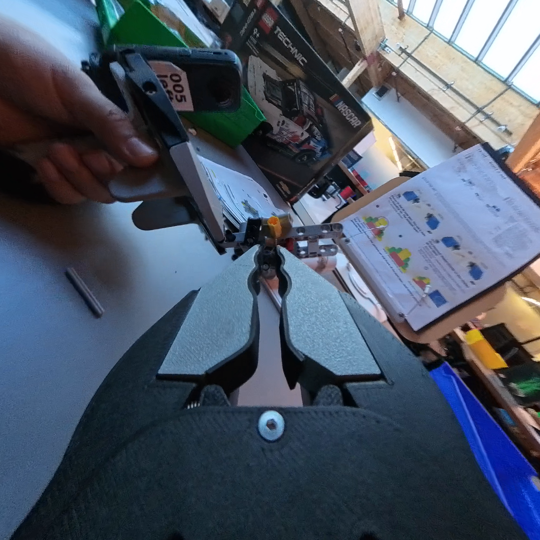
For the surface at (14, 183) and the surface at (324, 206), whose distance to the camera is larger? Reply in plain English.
Of the surface at (14, 183) and the surface at (324, 206), the one farther from the camera is the surface at (324, 206).
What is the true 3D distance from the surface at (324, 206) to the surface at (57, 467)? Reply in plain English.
The distance of the surface at (324, 206) from the surface at (57, 467) is about 394 centimetres.
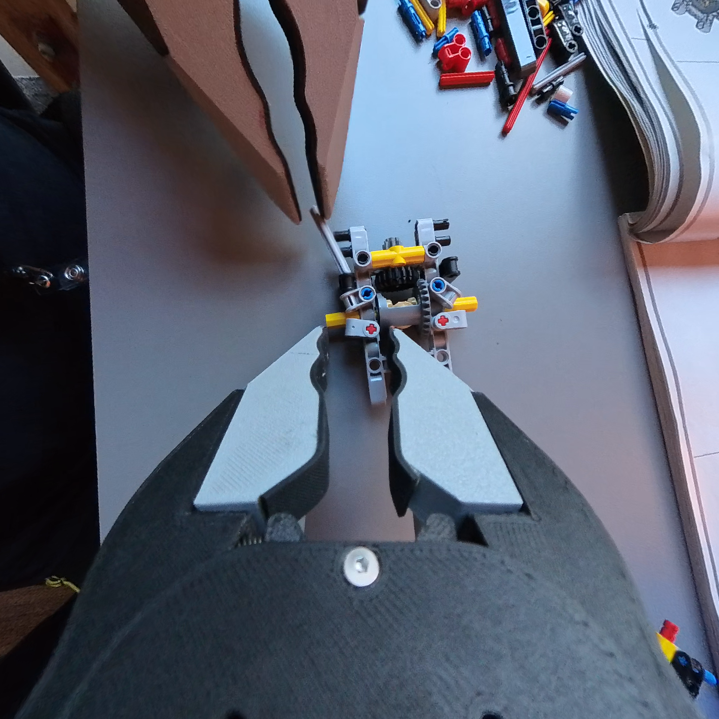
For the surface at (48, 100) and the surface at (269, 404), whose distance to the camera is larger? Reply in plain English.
Of the surface at (48, 100) and the surface at (269, 404), the one farther from the camera is the surface at (48, 100).
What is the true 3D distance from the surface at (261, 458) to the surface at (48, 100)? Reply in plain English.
The distance of the surface at (261, 458) from the surface at (48, 100) is about 134 centimetres.
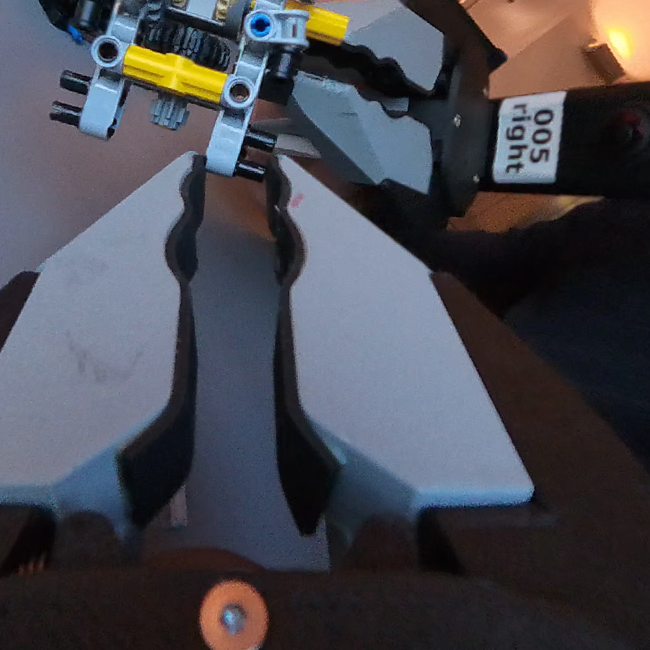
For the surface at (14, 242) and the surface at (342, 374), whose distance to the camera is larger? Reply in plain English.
Of the surface at (14, 242) and the surface at (342, 374), the one farther from the camera is the surface at (14, 242).
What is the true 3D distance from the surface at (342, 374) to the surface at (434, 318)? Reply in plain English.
The distance of the surface at (342, 374) from the surface at (434, 318) is about 2 centimetres.
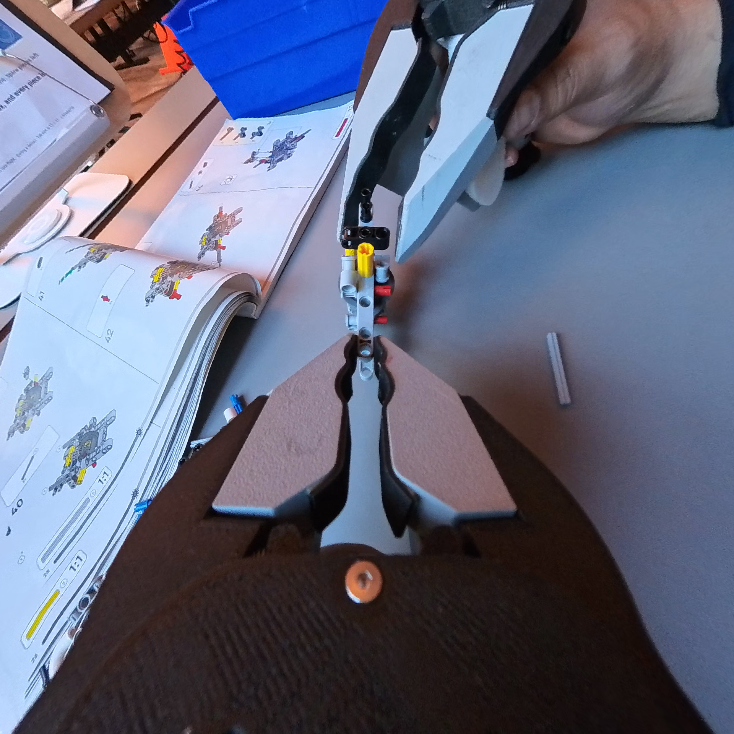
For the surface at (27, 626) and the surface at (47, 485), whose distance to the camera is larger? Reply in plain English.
Of the surface at (27, 626) and the surface at (47, 485), the one farther from the camera is the surface at (47, 485).
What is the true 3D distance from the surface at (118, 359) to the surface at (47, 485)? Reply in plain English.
The distance of the surface at (118, 359) from the surface at (47, 485) is about 10 centimetres.
